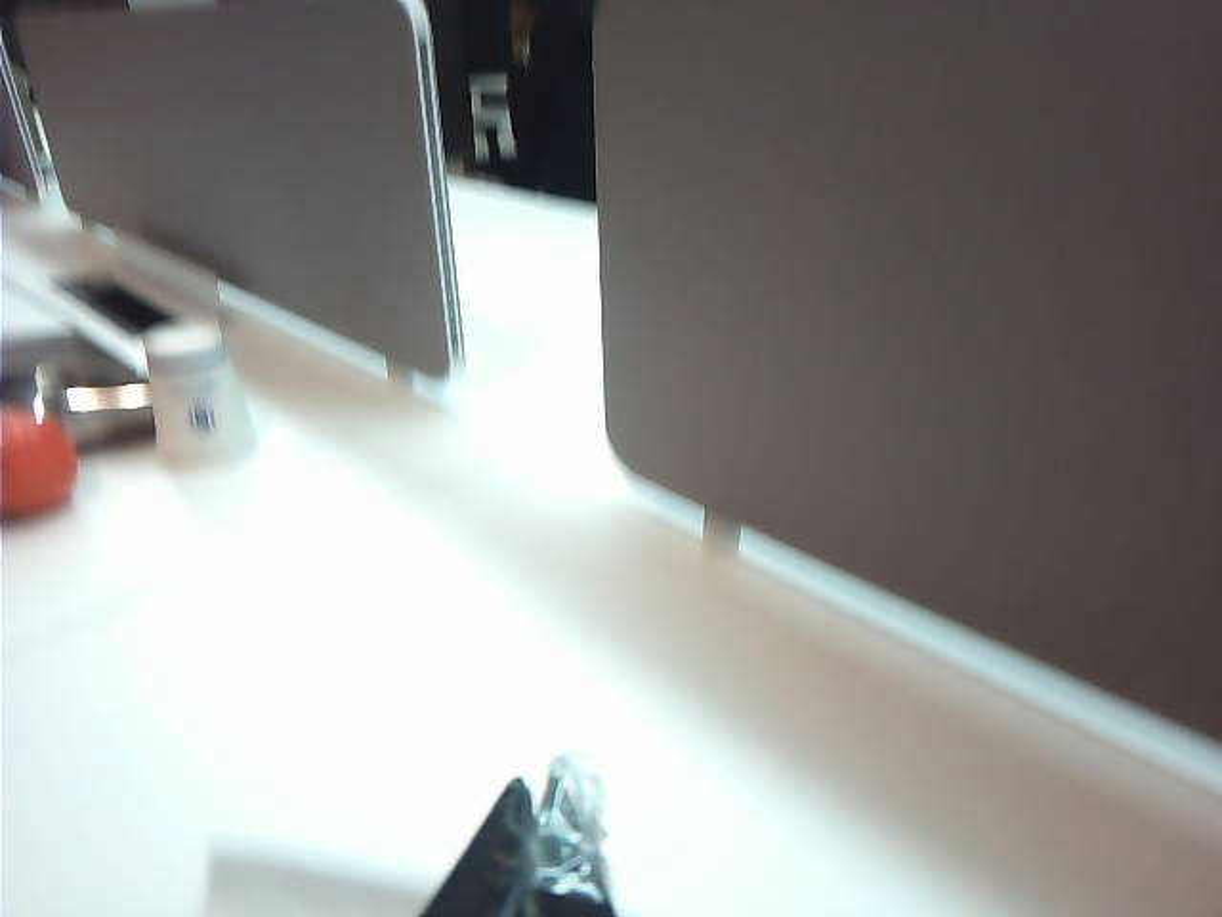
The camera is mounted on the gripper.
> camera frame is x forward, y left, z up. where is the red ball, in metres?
(0.582, 0.392, 0.004)
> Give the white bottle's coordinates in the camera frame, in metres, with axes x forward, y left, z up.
(0.661, 0.319, 0.030)
